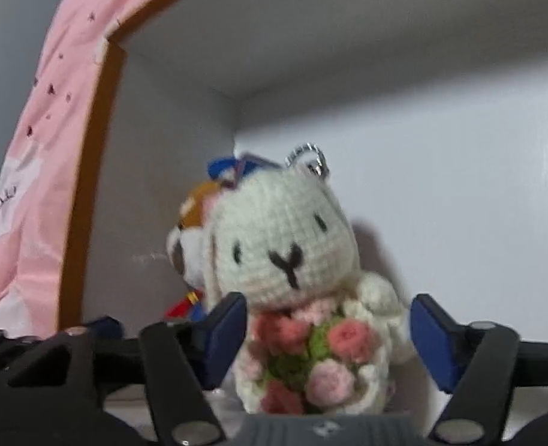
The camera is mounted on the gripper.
Q: Tell me how far into the scene the spot at (372, 292) sits, measured from the camera.
A: 6.4 inches
Q: the spot at (246, 30) further from lens than the spot at (506, 171)
Answer yes or no.
A: Yes
Q: Tell me which of the spot at (108, 65) and the spot at (261, 261) sits nearer to the lens.
A: The spot at (261, 261)
